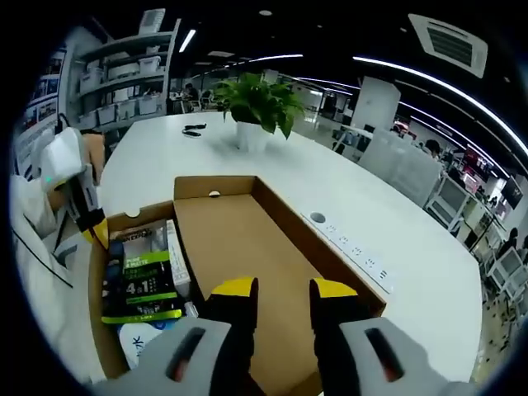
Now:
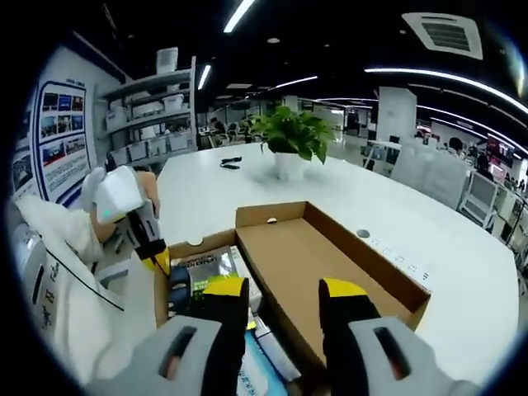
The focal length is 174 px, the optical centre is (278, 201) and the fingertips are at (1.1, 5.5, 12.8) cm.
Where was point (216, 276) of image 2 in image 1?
[148, 254]
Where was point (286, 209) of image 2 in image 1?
[232, 182]
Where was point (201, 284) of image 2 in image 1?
[133, 261]
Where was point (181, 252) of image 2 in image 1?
[119, 225]
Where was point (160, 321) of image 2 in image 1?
[94, 299]
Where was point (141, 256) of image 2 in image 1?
[81, 228]
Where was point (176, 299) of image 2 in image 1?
[109, 277]
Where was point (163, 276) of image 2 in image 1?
[102, 251]
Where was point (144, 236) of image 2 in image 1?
[84, 205]
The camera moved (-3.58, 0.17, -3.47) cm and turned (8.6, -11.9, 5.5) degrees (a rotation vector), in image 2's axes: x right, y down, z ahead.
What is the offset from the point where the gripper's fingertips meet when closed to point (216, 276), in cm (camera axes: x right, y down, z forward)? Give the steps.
Match in image 1: (148, 254)
Lens distortion: too large to triangulate
Depth by eye ≈ 23.0 cm
Right of the camera ≈ -9.2 cm
Down from the camera ≈ 11.3 cm
From the fingertips = (right, down, depth) - fingertips = (-9.2, 11.3, 23.0) - (1.1, 5.5, 12.8) = (-10.3, 5.8, 10.2) cm
Between the fingers? no
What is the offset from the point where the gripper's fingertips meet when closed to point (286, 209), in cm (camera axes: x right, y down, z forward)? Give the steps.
Match in image 1: (232, 182)
Lens distortion: too large to triangulate
Depth by eye ≈ 34.9 cm
Right of the camera = (x - centre x) × depth / focal length = (286 - 278) × 34.9 / 174 = 1.6 cm
Down from the camera = (y - centre y) × depth / focal length = (209 - 201) × 34.9 / 174 = 1.6 cm
From the fingertips = (right, down, depth) - fingertips = (1.6, 1.6, 34.9) - (1.1, 5.5, 12.8) = (0.5, -3.9, 22.1) cm
Between the fingers? no
